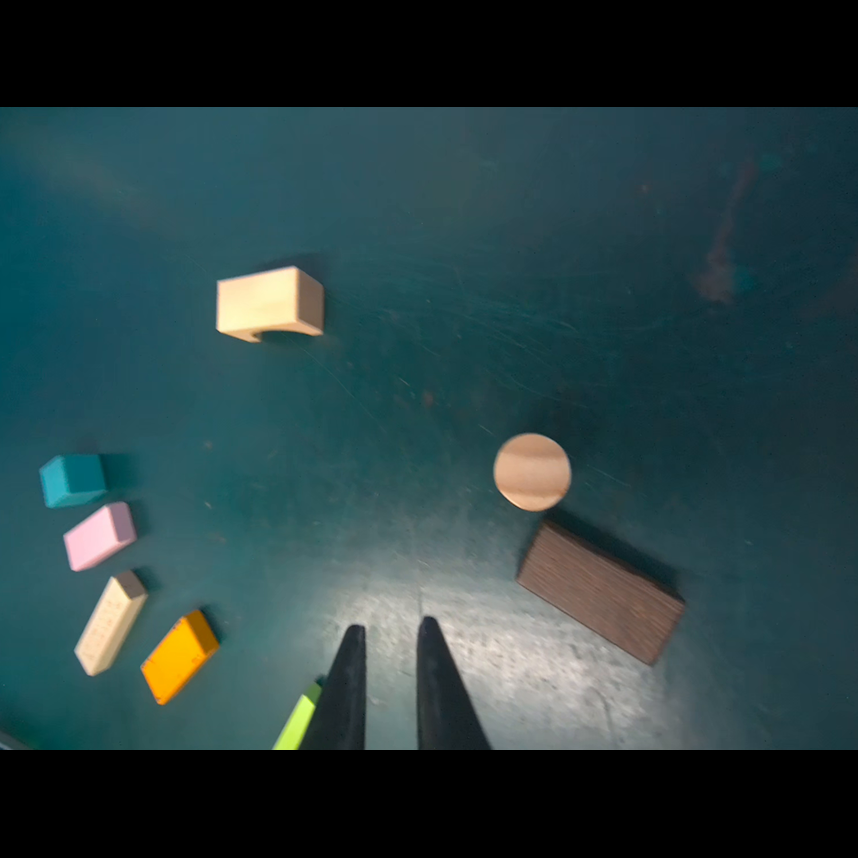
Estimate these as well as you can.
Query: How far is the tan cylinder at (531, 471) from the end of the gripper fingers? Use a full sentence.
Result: The tan cylinder at (531, 471) sits 101 mm from the gripper's fingertips.
